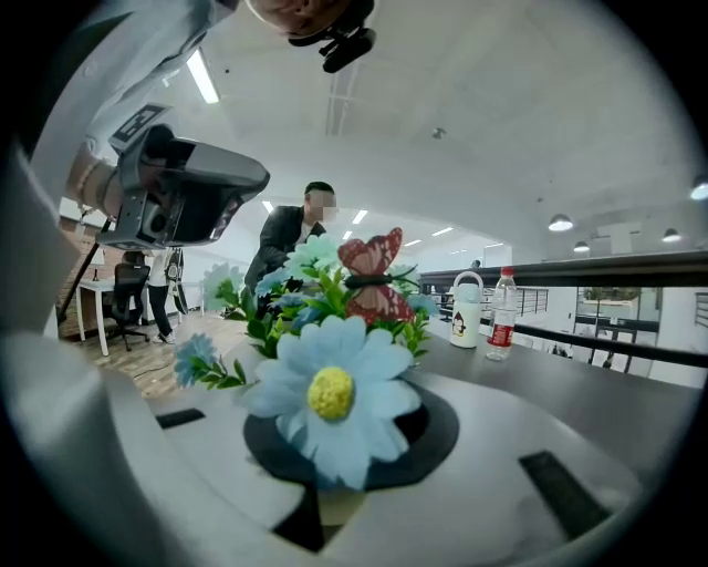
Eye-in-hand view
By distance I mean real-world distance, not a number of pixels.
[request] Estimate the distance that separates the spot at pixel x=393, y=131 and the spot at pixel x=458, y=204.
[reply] ~1.875 metres
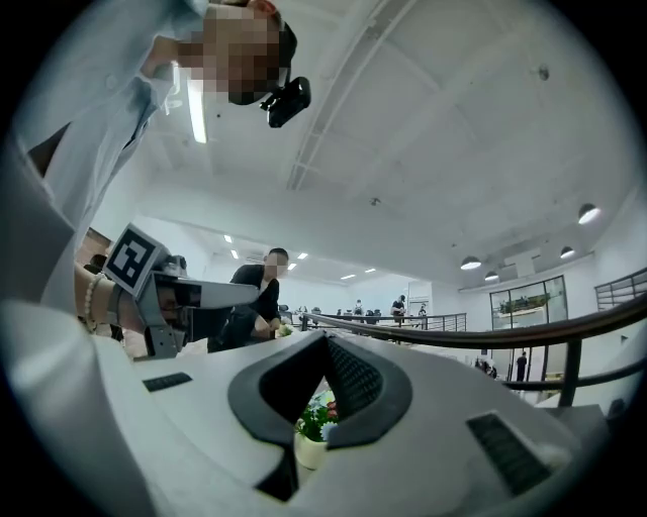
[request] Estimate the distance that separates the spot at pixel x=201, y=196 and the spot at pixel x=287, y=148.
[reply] ~1.838 metres
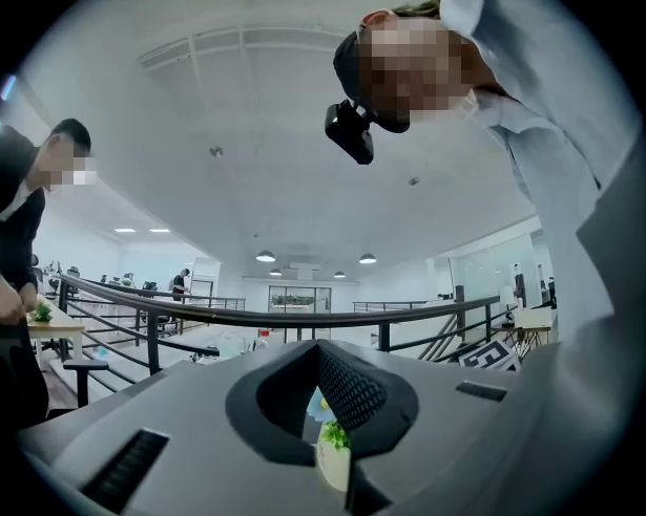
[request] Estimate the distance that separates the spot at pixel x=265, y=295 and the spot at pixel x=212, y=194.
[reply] ~4.882 metres
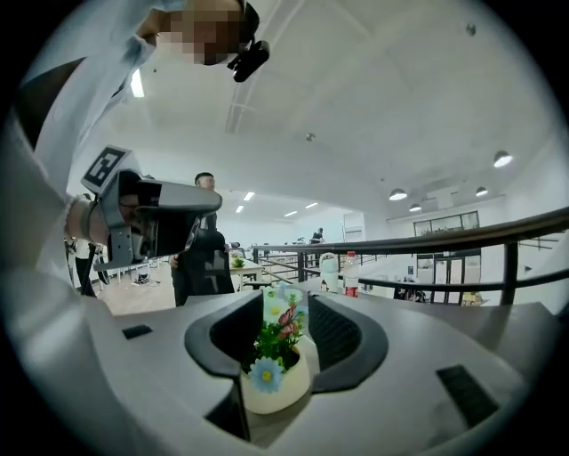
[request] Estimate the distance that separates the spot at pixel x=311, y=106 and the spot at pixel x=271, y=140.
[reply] ~1.185 metres
